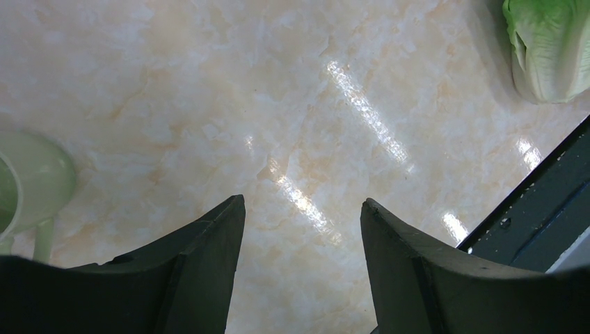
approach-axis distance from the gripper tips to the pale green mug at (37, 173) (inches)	2.4
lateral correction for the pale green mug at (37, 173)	left
